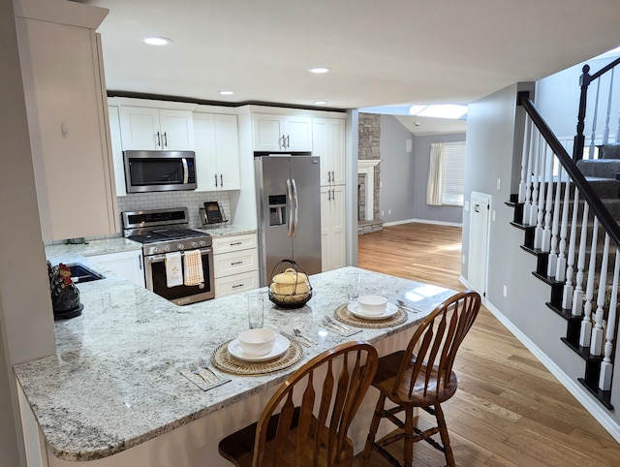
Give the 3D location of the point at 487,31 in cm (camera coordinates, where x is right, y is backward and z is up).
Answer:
(95, -223, 108)

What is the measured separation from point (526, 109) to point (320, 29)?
242 cm

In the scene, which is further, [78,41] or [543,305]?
[543,305]

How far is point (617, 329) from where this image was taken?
2521 millimetres

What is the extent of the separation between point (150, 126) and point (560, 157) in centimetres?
365

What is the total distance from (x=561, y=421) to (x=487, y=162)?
112 inches

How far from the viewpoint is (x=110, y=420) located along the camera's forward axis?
1.24m

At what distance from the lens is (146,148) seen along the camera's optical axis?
13.6 feet

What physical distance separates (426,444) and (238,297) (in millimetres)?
1393

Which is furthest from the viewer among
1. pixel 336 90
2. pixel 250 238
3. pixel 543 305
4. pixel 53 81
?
pixel 250 238

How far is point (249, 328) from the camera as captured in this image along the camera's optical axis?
1898 mm

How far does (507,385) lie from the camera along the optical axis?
3.08 metres

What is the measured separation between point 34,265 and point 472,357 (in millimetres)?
3245

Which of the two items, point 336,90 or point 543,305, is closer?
point 543,305

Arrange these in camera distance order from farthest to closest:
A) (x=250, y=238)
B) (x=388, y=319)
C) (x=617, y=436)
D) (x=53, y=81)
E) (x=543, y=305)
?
(x=250, y=238) → (x=543, y=305) → (x=617, y=436) → (x=388, y=319) → (x=53, y=81)

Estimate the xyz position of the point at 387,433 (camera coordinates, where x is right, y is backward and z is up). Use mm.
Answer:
(470, -2512, -1205)

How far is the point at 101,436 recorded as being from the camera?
1169 mm

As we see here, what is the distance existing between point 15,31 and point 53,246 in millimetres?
2860

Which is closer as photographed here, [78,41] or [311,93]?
[78,41]

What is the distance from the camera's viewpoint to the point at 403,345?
2459 mm

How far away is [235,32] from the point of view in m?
2.17

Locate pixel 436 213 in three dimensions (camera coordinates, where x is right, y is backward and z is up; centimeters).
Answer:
(319, -1052, 50)

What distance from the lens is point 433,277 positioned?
19.2ft
